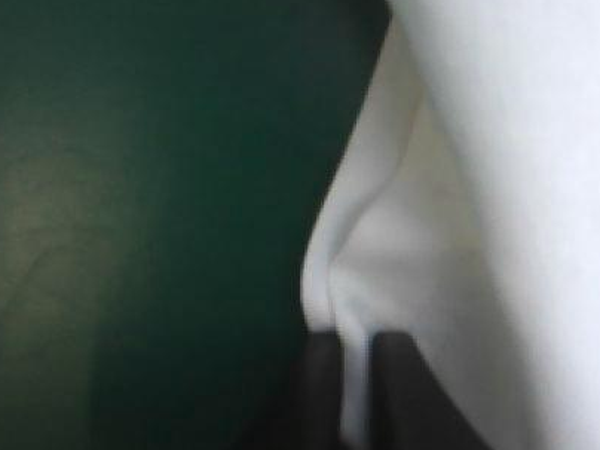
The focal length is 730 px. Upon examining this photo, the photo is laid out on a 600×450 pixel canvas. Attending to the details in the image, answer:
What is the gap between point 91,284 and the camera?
0.122m

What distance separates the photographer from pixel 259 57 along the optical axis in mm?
116

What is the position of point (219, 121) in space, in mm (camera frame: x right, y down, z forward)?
(-13, -17, 118)

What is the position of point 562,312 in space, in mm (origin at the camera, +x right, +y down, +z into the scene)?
(39, 13, 107)

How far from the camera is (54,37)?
0.118 m

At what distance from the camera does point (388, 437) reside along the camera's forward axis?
0.091m

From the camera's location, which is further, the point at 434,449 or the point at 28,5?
the point at 28,5

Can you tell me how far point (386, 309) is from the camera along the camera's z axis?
11.7 centimetres

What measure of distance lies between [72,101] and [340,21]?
4.4cm

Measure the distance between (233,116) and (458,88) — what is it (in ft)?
0.121

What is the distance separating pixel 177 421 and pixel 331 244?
3.9 centimetres

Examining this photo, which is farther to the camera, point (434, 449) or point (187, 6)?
point (187, 6)

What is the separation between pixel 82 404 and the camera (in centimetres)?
12.5

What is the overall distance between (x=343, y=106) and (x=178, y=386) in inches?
2.09

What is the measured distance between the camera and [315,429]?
0.288ft

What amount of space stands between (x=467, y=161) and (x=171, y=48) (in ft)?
0.163

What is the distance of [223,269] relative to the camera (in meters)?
0.121

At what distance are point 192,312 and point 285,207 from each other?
0.076ft

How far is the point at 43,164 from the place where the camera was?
0.120m

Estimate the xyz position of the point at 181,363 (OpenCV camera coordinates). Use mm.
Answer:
(-19, 22, 123)
